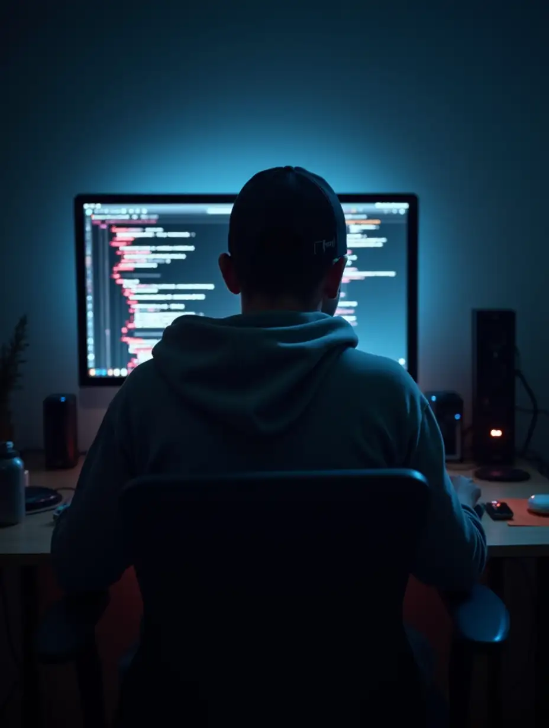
### How far off is the hooded sweatshirt located at x=259, y=431 from the computer monitor located at x=188, y=279? A rough figure will do.
The distance is about 0.8 metres.

### Work out how far the point at x=438, y=175 is from the backwards baseball cap located at x=287, y=219. A rough figure will do.
Best guess: 0.9 metres.

### Please tell me the depth of the point at x=273, y=498 as seen from the camera. A rough figure will do.
Depth: 1.3 metres.

### quick q: the backwards baseball cap located at x=287, y=219 under 0.8 metres from the cam? (Y/N)
N

### Tell me how far into the scene the computer monitor located at x=188, y=279 sits, measured from the camera. A rough figure will do.
I'd say 2.2 metres.

### Where along the depth axis is the hooded sweatshirt located at x=259, y=431, counting from the camera? A rough figure will do.
Around 1.4 metres.

### How far back from the lens is the point at x=10, y=258? A rough figure will do.
Roughly 2.4 metres.

### Measure the point at x=3, y=294 to the point at x=273, y=498, straight line. A rough figure will do.
Roughly 1.2 metres.

